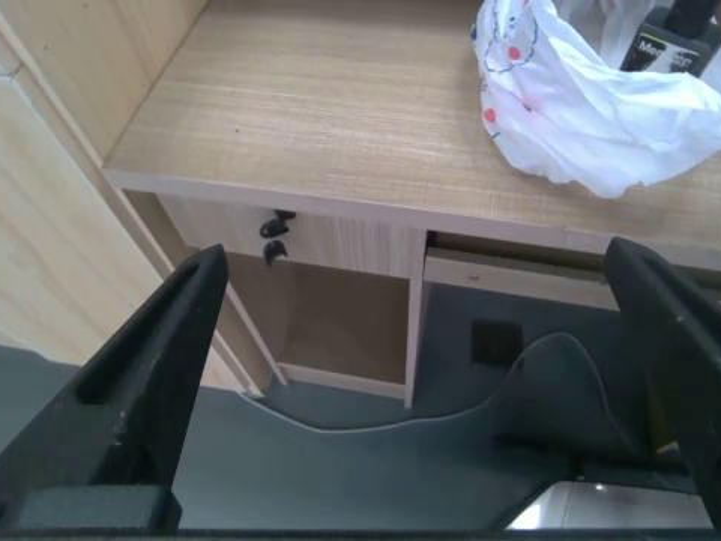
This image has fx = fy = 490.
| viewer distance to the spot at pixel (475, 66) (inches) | 19.8 |
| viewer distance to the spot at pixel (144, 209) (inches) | 20.6 |
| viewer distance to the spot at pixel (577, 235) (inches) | 15.8 |
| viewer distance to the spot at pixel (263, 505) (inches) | 36.1 |
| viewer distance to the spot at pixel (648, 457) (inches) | 36.5 |
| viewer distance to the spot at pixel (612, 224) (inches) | 15.7 |
